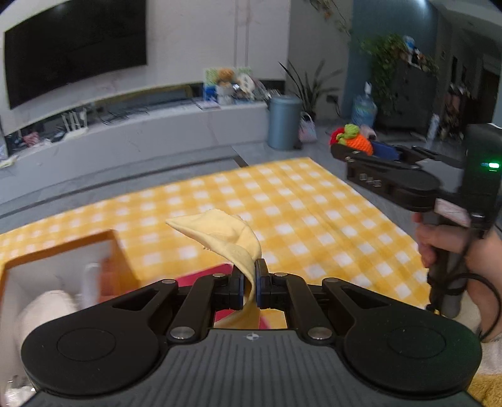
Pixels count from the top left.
- The orange-rimmed box — depth? Report lengths in centimeters. Just the number.
= 24.2
- how wide would u say the grey bin is
Report lengths in centimeters. Just the number.
= 22.5
- How far do you reckon the grey bin at (285, 108) is from the orange-rimmed box at (58, 267)? Report lengths in centimeters. Just the number.
= 163.3
